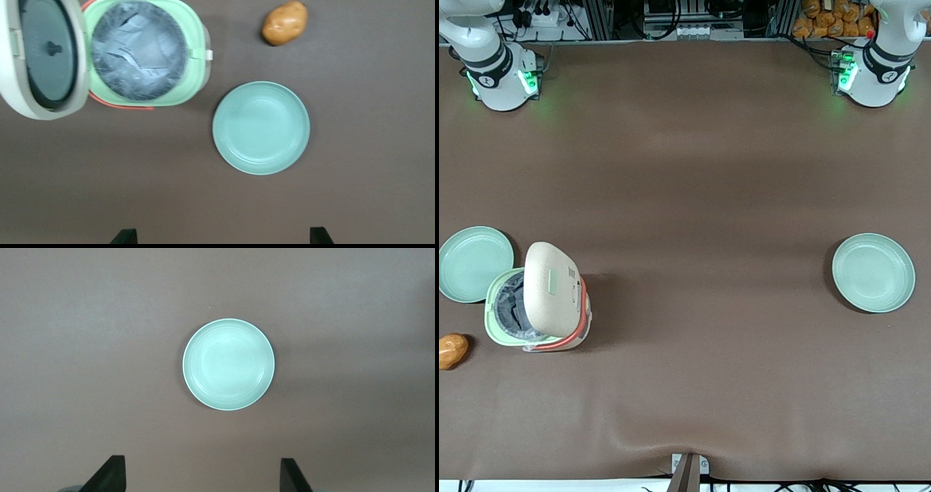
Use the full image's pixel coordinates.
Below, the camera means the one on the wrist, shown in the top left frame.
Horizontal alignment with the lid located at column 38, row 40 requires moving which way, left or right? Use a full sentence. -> Horizontally, the lid located at column 38, row 40 is offset from the gripper to the left.
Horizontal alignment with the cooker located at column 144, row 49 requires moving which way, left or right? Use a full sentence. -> Horizontally, the cooker located at column 144, row 49 is offset from the gripper to the left.
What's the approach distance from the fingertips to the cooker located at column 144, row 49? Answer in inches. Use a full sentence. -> Moving straight along its axis, the tool tip reaches the level of the cooker located at column 144, row 49 after 11.3 inches.
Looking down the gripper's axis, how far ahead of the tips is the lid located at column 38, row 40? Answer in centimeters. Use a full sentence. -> The along-axis distance from the fingertips to the lid located at column 38, row 40 works out to 20.0 centimeters.
